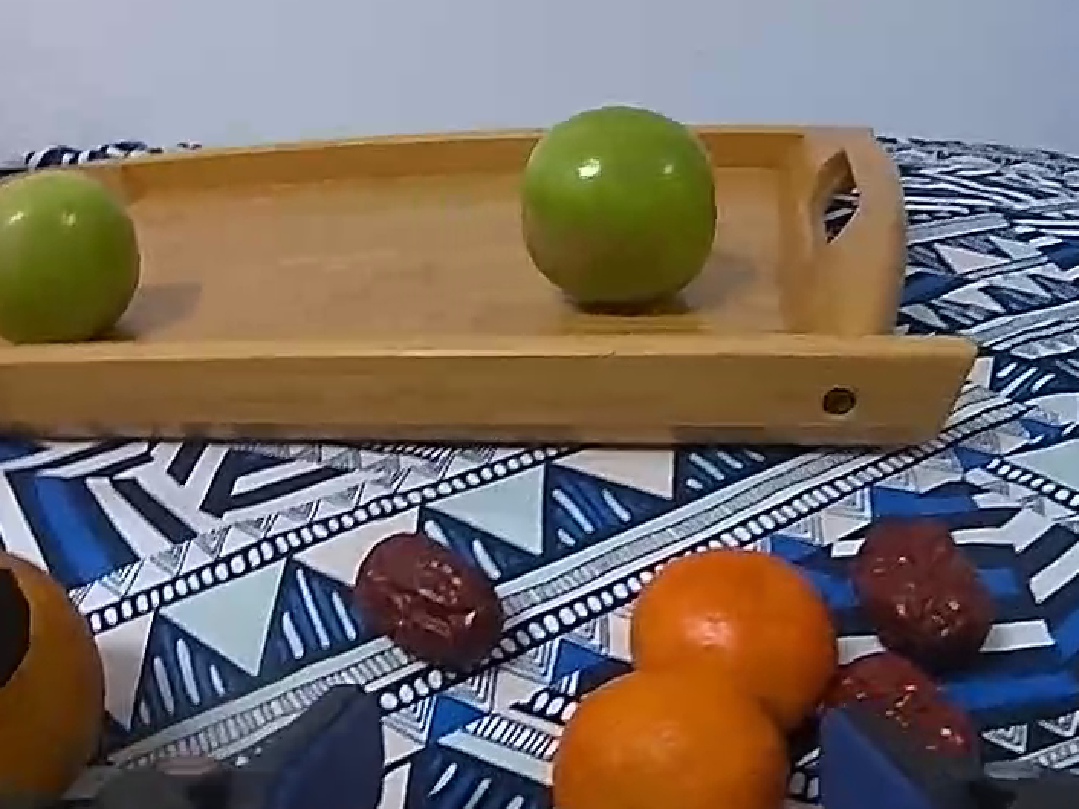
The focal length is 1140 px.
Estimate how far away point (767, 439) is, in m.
0.272
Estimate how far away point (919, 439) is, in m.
0.266
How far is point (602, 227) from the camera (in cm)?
31.1
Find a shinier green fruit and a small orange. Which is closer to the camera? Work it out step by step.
Shinier green fruit: at (621, 208), depth ≈ 30.9 cm
Small orange: at (673, 768), depth ≈ 15.7 cm
Compare the depths: 15.7 < 30.9
Closer: small orange
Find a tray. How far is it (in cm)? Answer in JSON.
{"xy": [324, 291], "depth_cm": 36.7}
